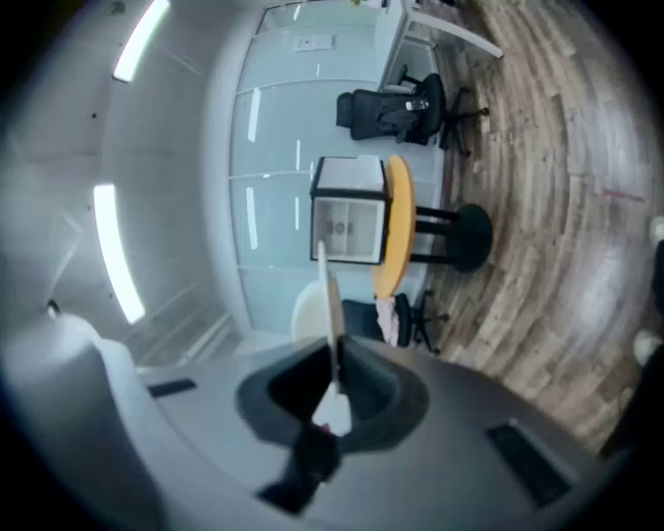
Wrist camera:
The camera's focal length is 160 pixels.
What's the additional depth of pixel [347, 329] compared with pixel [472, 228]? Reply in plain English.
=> Seen from the camera, pixel [347, 329] lies further off than pixel [472, 228] by about 2.5 feet.
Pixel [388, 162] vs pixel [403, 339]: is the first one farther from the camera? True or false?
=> false
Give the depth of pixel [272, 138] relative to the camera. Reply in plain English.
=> From the viewpoint of this photo, pixel [272, 138] is 4.1 feet away.
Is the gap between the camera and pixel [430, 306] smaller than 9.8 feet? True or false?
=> true
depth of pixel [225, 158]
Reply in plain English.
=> The estimated depth of pixel [225, 158] from the camera is 4.3 feet.
